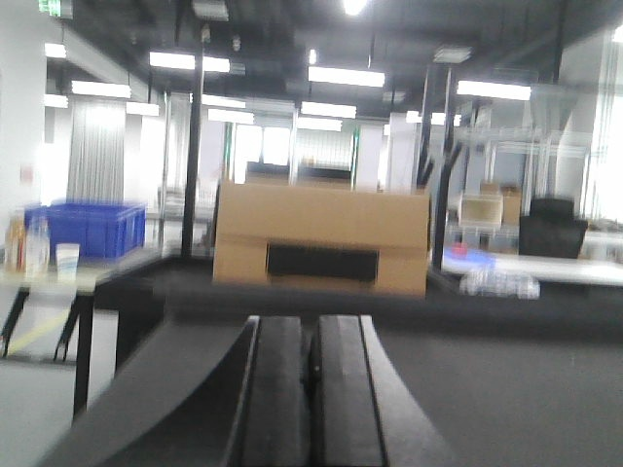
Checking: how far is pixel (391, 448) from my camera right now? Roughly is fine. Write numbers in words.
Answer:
Seventy-one millimetres.
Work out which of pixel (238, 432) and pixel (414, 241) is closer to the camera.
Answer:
Pixel (238, 432).
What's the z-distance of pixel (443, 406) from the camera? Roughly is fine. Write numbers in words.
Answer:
Six hundred seventy-two millimetres.
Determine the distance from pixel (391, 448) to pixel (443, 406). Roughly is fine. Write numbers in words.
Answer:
Six hundred seventy-two millimetres.
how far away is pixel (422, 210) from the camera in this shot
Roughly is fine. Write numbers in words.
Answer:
One thousand ninety millimetres.
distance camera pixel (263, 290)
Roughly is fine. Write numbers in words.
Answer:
One thousand twenty-one millimetres.
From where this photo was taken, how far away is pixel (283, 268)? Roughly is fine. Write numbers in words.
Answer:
One thousand seventy-eight millimetres.
